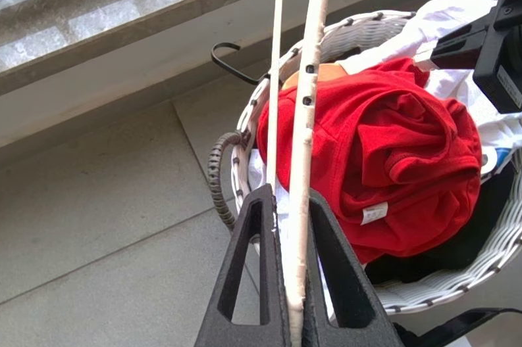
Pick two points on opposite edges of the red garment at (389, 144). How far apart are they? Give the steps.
Real span ≈ 22.0 cm
Edges: (365, 70), (424, 250)
Apparent span = √((424 − 365)² + (250 − 70)²) = 189 px
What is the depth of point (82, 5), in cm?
59.9
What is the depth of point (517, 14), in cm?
34.3
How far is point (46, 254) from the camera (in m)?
0.82
